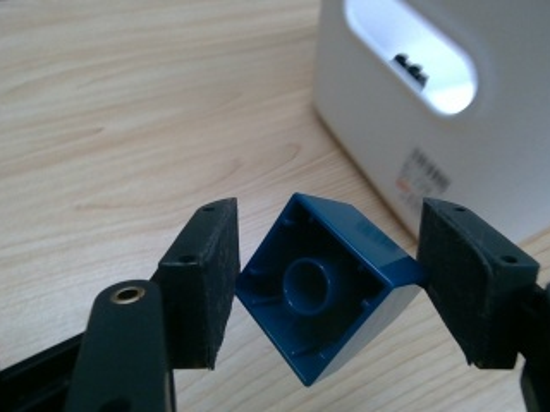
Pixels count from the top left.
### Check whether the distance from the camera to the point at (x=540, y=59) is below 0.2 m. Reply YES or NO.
YES.

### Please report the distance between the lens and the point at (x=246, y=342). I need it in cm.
18.2 cm.

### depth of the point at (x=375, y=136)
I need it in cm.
20.0 cm.

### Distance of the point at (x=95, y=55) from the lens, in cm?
29.2 cm.

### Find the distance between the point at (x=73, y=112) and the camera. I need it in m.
0.258 m.

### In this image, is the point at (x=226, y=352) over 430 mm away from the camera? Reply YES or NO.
NO.

